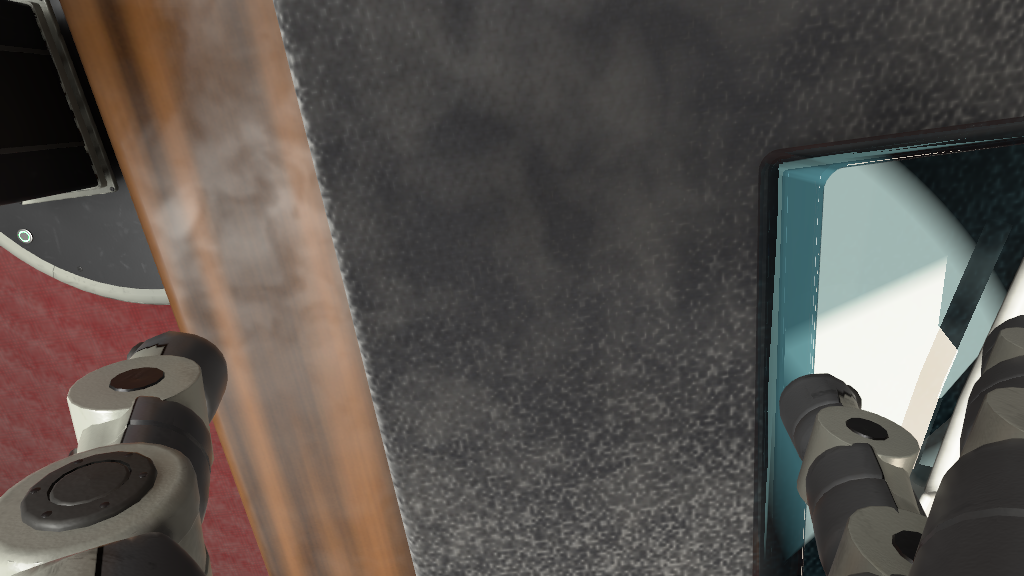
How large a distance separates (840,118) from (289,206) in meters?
0.298

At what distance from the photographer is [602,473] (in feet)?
1.119

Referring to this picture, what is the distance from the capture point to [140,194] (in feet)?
1.008

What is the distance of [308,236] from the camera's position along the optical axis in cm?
31.5

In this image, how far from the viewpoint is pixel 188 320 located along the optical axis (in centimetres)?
33.3

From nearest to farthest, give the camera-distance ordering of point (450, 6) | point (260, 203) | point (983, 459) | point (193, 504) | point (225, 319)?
point (983, 459)
point (193, 504)
point (450, 6)
point (260, 203)
point (225, 319)

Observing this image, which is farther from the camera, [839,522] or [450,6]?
[450,6]

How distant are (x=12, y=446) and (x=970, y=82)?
1692 millimetres

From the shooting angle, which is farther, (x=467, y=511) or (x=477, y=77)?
(x=467, y=511)

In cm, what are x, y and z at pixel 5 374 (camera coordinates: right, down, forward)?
(-107.2, 18.3, 113.6)

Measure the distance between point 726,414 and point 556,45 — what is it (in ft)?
0.763

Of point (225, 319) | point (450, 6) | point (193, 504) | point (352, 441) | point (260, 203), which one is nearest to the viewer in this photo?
point (193, 504)

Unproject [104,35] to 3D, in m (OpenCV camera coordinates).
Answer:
(-0.213, -0.132, 0.280)

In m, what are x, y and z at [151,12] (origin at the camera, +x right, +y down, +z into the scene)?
(-0.186, -0.142, 0.276)

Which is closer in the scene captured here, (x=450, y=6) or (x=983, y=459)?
(x=983, y=459)

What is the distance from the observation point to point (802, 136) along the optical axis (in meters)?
0.273

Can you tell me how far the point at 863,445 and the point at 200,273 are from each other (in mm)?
337

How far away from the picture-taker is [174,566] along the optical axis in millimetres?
79

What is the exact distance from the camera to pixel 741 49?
0.260 meters

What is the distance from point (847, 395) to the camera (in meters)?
0.149

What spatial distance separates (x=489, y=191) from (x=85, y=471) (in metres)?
0.218

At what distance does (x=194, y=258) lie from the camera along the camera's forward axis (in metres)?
0.319

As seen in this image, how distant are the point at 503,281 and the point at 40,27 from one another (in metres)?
0.751
